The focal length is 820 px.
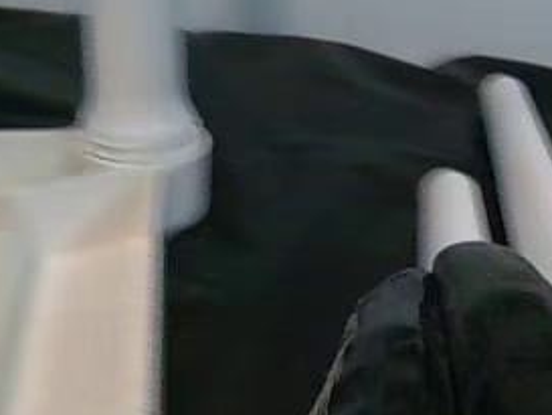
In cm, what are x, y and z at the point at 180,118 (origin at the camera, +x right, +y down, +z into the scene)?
(-4.0, -3.9, 36.5)

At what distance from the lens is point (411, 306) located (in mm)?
82

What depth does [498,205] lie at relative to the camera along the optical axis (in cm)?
39.3

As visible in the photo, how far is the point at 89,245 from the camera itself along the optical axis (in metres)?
0.333

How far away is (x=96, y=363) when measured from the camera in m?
0.276

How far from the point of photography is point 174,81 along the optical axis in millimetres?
362

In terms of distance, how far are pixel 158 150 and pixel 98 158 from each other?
2.6cm

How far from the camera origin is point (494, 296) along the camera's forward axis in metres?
0.076

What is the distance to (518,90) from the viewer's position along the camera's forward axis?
0.482 m

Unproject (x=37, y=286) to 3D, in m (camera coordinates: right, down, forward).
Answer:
(-0.084, 0.028, 0.307)

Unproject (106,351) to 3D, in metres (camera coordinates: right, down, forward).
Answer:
(-0.055, 0.047, 0.281)

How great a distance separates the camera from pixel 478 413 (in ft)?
0.213

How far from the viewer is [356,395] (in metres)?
0.068
